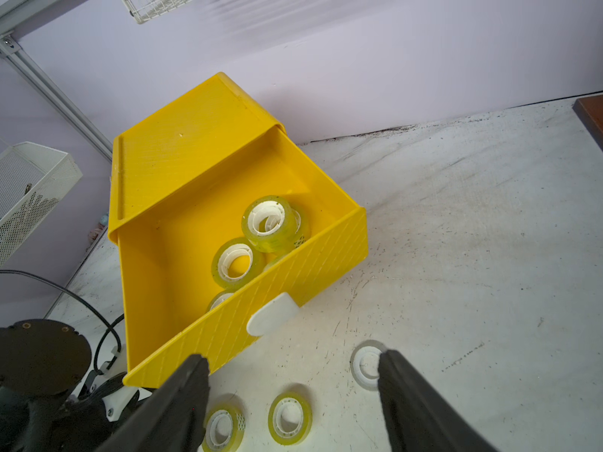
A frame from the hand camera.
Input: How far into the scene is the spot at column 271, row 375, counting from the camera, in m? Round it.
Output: 0.33
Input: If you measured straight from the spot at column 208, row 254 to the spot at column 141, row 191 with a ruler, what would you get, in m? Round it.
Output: 0.09
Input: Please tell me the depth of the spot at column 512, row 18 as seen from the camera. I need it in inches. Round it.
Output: 15
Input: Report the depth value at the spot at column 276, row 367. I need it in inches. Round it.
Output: 13
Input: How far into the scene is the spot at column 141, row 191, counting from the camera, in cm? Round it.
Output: 25
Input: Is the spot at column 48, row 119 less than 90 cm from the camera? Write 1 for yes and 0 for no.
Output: 1
